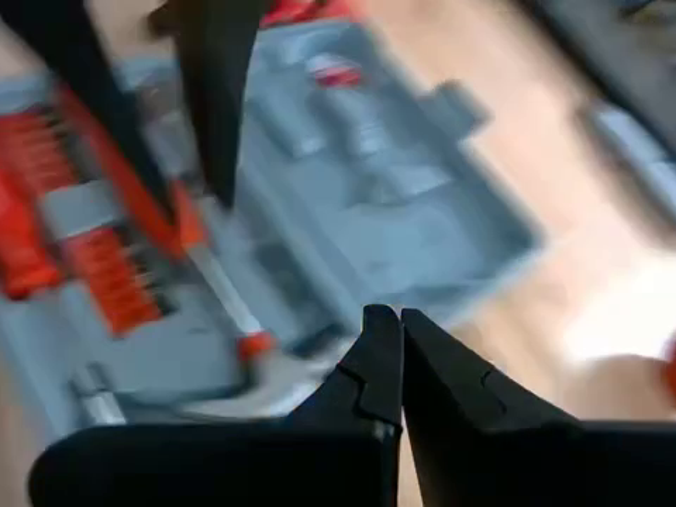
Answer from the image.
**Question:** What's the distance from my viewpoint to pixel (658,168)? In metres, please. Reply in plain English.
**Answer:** The distance from the camera to pixel (658,168) is 0.351 m.

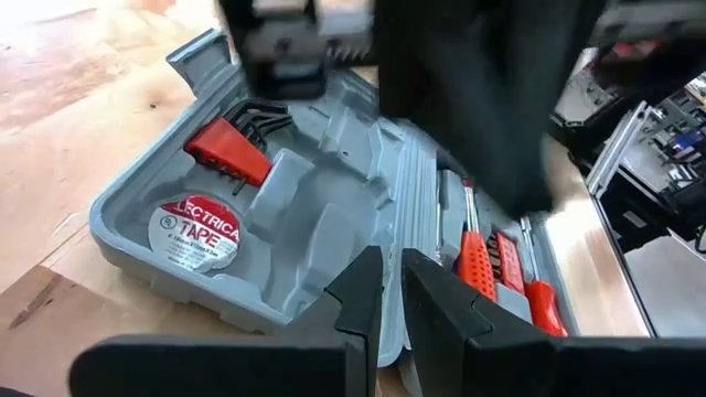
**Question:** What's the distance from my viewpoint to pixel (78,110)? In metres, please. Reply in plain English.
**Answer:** The distance from the camera to pixel (78,110) is 0.162 m.

